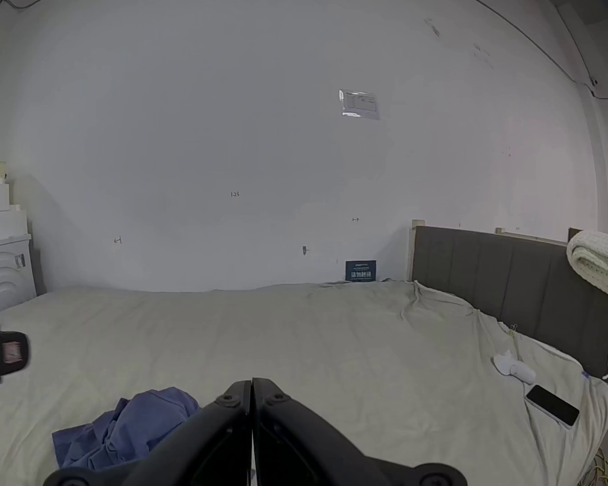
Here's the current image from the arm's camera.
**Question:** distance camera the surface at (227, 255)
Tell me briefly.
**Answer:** Roughly 1.21 m from the viewpoint.

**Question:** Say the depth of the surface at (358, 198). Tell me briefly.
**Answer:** It's roughly 1.32 m from the lens.

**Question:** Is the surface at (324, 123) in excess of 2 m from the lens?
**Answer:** no

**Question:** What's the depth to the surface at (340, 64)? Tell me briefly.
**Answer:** Roughly 1.23 m.

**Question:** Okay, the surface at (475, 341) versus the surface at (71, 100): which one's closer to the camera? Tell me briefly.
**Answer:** The surface at (475, 341) is the nearer one.

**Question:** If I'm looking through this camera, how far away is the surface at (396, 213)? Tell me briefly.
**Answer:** It's roughly 1.36 m from the lens.

